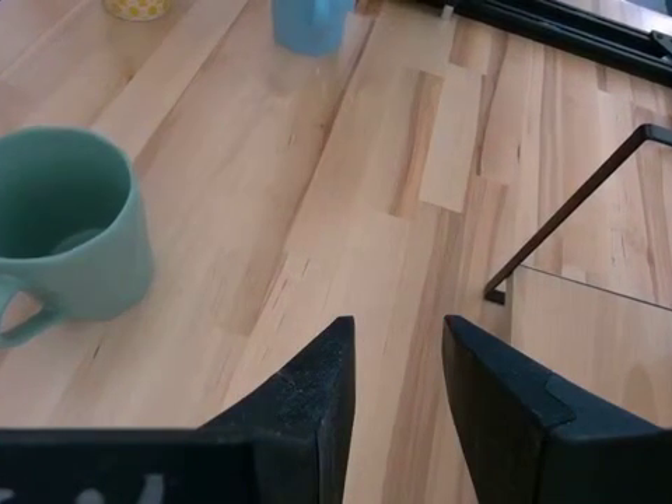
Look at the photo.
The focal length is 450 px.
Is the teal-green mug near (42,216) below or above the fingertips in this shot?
above
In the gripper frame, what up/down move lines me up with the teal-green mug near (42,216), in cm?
2.1 down
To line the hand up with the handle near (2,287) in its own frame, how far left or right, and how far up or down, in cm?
18.4 left and 3.4 down
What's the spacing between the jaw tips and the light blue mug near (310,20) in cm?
41.3
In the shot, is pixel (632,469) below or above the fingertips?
below
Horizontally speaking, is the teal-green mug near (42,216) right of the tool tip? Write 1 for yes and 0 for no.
0
